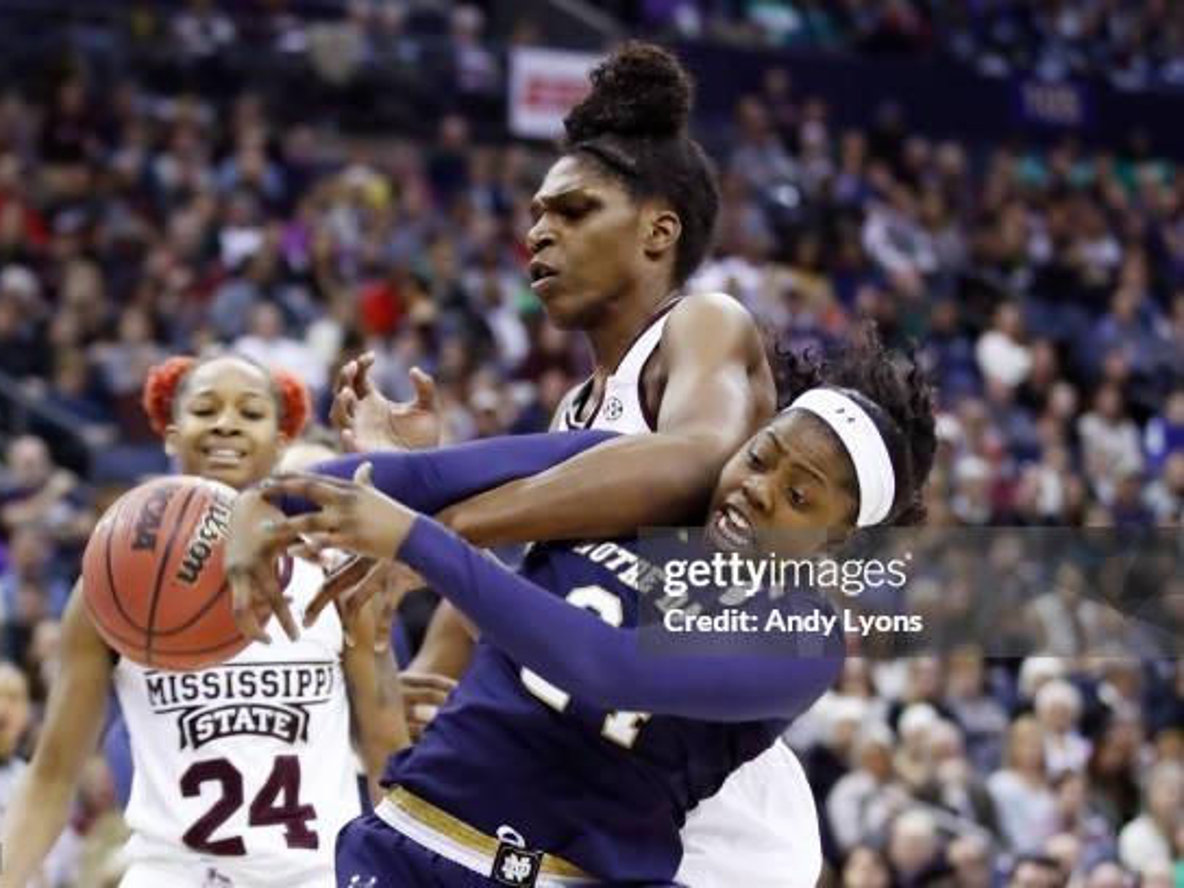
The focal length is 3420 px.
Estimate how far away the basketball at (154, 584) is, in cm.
572.0
